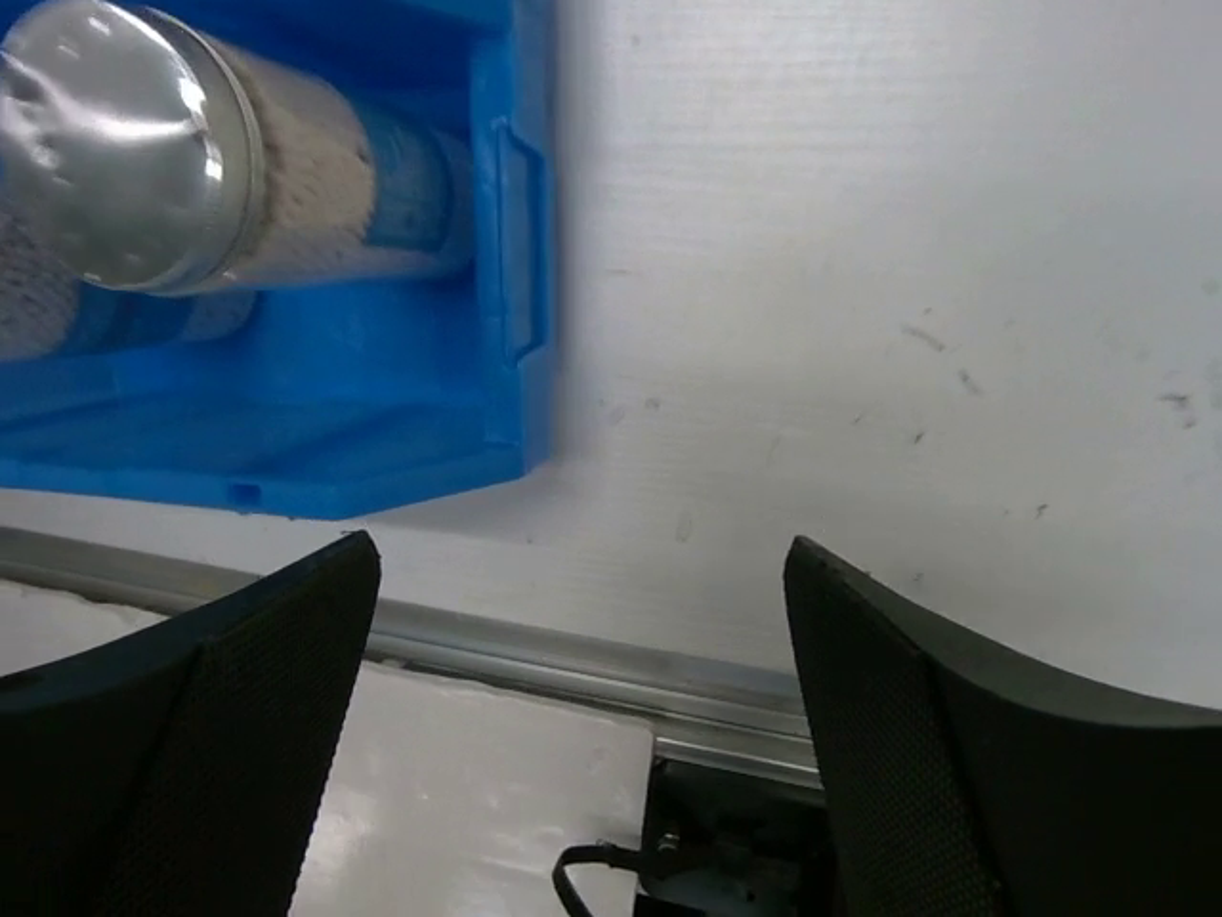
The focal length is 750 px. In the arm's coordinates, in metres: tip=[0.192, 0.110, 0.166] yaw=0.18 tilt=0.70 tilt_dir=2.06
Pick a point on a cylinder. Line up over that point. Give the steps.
Cylinder: pixel (191, 134)
Spot straight below the gripper: (694, 428)
Offset right in the picture ≈ -0.081 m
Offset up in the picture ≈ 0.082 m
Picture right, in the arm's axes = (cos(yaw), sin(yaw)) = (cos(0.18), sin(0.18)) = (0.984, 0.179)
Picture up, in the arm's axes = (-sin(yaw), cos(yaw)) = (-0.179, 0.984)
Move = offset right × picture right + offset up × picture up = -0.081 × (0.984, 0.179) + 0.082 × (-0.179, 0.984) = (-0.094, 0.066) m
Goal = tip + move = (0.192, 0.110) + (-0.094, 0.066) = (0.098, 0.176) m
Length of the move = √((-0.094)² + 0.066²) = 0.115 m
Already lined up (within 0.02 m)? 0.115 ≥ 0.02, so no
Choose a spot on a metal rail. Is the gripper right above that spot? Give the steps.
Metal rail: pixel (573, 660)
Spot straight below the gripper: (694, 428)
Offset right in the picture ≈ -0.051 m
Offset up in the picture ≈ -0.109 m
Picture right, in the arm's axes = (cos(yaw), sin(yaw)) = (cos(0.18), sin(0.18)) = (0.984, 0.179)
Picture up, in the arm's axes = (-sin(yaw), cos(yaw)) = (-0.179, 0.984)
Move = offset right × picture right + offset up × picture up = -0.051 × (0.984, 0.179) + (-0.109) × (-0.179, 0.984) = (-0.031, -0.116) m
Goal = tip + move = (0.192, 0.110) + (-0.031, -0.116) = (0.161, -0.006) m
Length of the move = √((-0.031)² + (-0.116)²) = 0.120 m
Lined up (within 0.02 m)? 0.120 ≥ 0.02, so no
